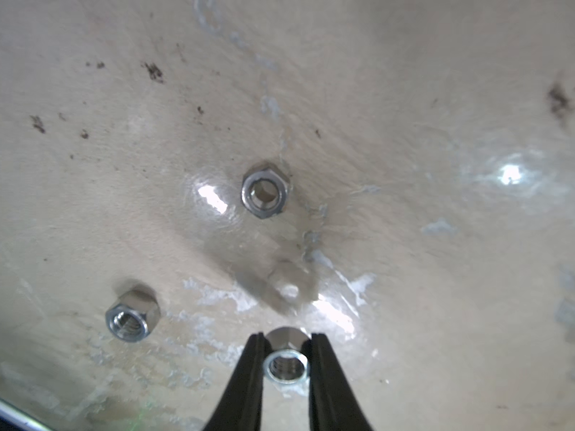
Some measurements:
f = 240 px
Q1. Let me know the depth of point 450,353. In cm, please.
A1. 11.2 cm

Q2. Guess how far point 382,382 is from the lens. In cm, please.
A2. 12.0 cm

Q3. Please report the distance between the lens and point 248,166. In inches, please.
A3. 3.4 in

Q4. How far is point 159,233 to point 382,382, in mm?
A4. 122 mm

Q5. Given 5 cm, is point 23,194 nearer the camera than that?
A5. no

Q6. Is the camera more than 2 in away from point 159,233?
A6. yes

